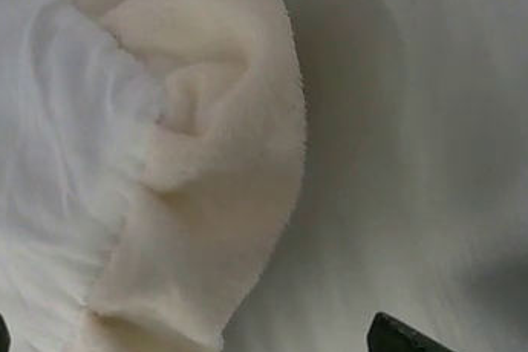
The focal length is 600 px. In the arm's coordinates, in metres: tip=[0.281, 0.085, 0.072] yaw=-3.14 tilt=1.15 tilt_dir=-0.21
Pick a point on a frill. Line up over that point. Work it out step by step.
Frill: pixel (187, 222)
Where the gripper would land: (385, 258)
Error right in the image ≈ -0.036 m
Error up in the image ≈ 0.002 m
Image right, in the arm's axes = (cos(yaw), sin(yaw)) = (cos(-3.14), sin(-3.14)) = (-1.000, -0.002)
Image up, in the arm's axes = (-sin(yaw), cos(yaw)) = (0.002, -1.000)
Move = error right · image right + error up · image up = -0.036 · (-1.000, -0.002) + 0.002 · (0.002, -1.000) = (0.036, -0.002) m
New position = tip + move = (0.281, 0.085) + (0.036, -0.002) = (0.317, 0.083) m
Length of the move = √(0.036² + (-0.002)²) = 0.036 m
Lined up before the move (within 0.02 m)? 0.036 ≥ 0.02, so no
